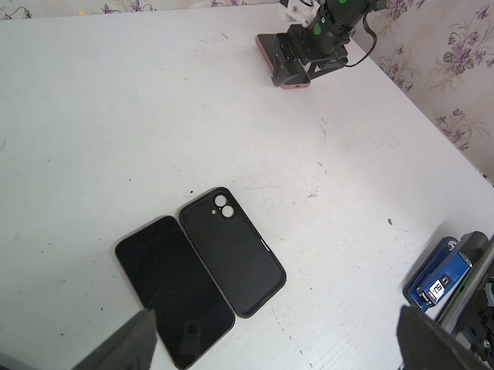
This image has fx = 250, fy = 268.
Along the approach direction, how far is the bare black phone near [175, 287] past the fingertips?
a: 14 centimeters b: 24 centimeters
a
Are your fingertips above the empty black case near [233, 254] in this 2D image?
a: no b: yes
a
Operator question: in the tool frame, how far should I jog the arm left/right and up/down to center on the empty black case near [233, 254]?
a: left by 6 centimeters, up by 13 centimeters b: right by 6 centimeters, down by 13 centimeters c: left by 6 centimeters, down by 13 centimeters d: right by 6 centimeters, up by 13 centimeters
c
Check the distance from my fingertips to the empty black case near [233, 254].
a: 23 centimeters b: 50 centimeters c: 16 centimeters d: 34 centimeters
a
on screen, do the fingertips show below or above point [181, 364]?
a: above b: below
a
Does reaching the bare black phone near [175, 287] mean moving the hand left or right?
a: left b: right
a
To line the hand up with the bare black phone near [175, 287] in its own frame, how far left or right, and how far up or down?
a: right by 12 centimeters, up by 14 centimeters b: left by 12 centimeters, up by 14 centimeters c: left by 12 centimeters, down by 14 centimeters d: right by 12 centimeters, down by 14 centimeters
c
